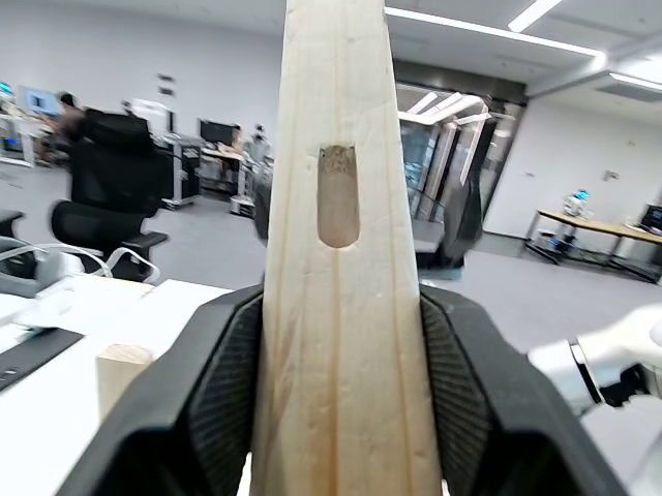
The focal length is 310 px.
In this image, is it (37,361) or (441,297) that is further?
(37,361)

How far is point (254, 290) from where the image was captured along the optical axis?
82 millimetres

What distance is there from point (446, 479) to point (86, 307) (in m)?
0.79

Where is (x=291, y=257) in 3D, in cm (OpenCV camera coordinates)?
(-1.2, -0.4, 8.3)

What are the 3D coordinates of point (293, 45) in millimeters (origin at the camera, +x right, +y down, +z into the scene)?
(-16, -79, 110)

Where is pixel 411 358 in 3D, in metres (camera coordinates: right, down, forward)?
(0.017, 0.020, 0.073)

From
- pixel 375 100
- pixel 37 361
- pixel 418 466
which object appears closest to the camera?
pixel 418 466

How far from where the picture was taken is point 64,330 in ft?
1.84

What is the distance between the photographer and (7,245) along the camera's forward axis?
629mm

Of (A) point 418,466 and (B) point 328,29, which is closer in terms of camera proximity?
(A) point 418,466

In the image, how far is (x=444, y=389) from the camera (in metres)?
0.06

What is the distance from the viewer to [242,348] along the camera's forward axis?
0.07m

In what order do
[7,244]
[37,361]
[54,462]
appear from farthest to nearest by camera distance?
[7,244], [37,361], [54,462]

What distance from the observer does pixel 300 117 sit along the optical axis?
3.90 inches

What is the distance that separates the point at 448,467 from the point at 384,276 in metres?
0.04

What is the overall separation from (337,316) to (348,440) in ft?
0.09

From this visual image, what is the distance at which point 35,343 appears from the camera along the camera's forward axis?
519 mm

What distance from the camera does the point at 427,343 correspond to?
7.4 centimetres

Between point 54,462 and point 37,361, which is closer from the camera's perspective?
point 54,462

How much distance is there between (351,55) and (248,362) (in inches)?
4.09

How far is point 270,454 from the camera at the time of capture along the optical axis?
0.223ft

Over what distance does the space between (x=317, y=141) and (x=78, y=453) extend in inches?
19.15

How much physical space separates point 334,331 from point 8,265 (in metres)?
0.89
